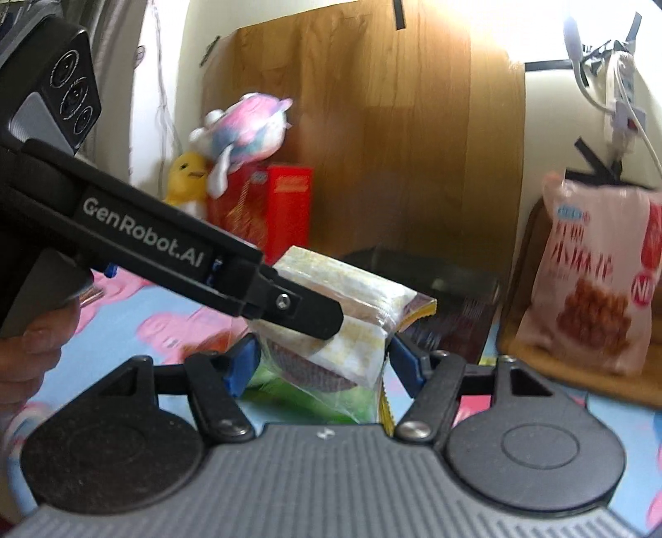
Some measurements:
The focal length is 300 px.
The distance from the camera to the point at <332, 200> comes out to 21.4 inches.
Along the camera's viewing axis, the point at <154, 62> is 25.1 inches out.
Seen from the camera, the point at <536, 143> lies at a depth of 13.3 inches.
